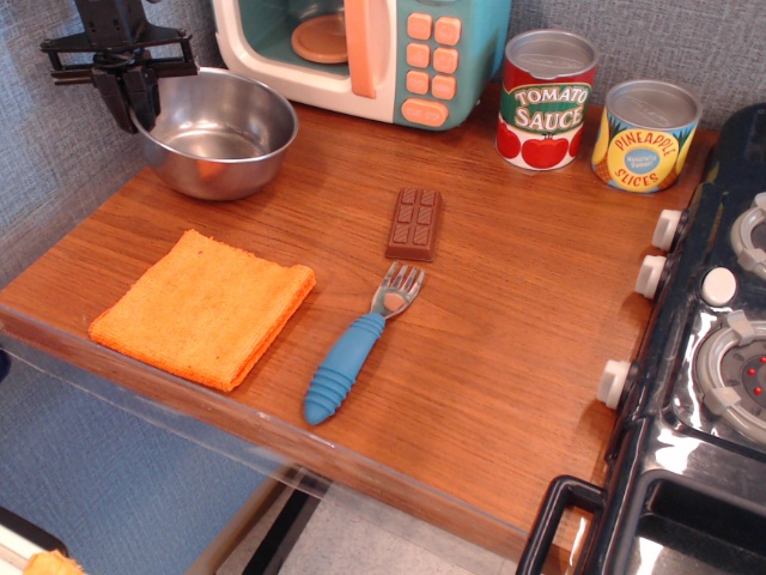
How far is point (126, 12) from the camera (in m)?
0.474
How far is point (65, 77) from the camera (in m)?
0.503
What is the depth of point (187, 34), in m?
0.488
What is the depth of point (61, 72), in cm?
50.1
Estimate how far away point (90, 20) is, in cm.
47.0
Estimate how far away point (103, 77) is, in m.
0.493
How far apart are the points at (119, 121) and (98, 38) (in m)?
0.060
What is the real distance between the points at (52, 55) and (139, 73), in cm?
6.2
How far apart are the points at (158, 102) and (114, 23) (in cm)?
7.2
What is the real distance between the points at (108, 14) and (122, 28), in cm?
1.1
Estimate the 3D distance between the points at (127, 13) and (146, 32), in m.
0.020
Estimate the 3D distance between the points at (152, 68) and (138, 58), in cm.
1.1
